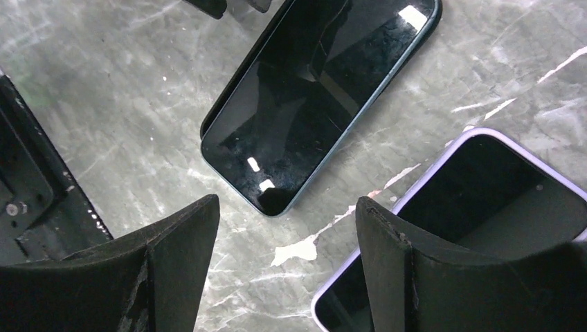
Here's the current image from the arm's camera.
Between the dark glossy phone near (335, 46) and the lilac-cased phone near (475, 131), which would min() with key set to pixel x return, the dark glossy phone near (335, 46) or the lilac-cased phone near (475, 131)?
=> The dark glossy phone.
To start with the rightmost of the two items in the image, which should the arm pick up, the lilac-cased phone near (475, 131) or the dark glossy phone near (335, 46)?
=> The lilac-cased phone.
